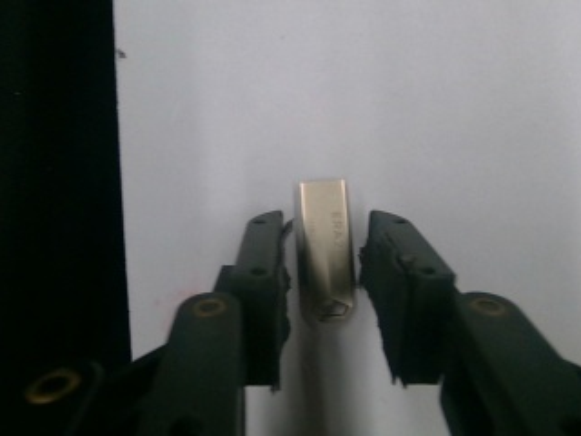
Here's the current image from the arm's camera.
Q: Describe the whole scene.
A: Two dark gripper fingers reach in from the bottom of the view, on either side of a small, shiny, gold-toned metal object. It is over a plain pale surface, with a very dark area along the left side.
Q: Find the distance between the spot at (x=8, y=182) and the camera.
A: 11.2 centimetres.
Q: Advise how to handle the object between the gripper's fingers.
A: Grip the small metallic object gently by its long sides, since its smooth surface could slip.
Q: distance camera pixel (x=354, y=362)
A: Around 10.9 centimetres.
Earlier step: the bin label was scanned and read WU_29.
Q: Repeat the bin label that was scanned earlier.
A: WU_29
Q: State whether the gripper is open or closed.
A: The gripper is partly open, with its two fingers on either side of a small metal object.
